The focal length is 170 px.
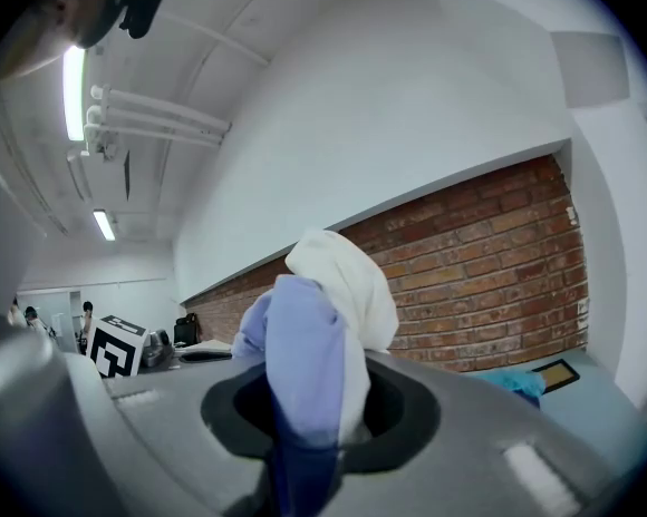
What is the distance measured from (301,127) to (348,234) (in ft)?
1.894

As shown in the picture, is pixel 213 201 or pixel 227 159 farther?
pixel 213 201

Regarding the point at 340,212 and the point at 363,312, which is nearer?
the point at 363,312

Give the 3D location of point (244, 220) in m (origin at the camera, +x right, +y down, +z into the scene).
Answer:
(-0.509, -0.253, 1.024)

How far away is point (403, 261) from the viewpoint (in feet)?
1.991

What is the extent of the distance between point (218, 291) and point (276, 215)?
143.5cm

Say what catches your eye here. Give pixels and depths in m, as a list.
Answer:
- white cloth [350,279]: 0.102 m

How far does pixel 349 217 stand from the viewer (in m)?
0.592

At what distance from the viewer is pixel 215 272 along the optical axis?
54.57 inches

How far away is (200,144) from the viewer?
123.4 centimetres

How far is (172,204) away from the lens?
2364mm

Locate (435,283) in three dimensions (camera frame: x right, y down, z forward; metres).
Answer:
(0.400, 0.088, 0.537)

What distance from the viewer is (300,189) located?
720 mm

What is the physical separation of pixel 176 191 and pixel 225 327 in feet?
7.682

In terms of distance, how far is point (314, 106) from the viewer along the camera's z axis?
658 millimetres

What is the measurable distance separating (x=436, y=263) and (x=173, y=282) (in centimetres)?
471.8

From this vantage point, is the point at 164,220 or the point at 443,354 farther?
the point at 164,220

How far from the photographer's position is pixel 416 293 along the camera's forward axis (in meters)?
0.578
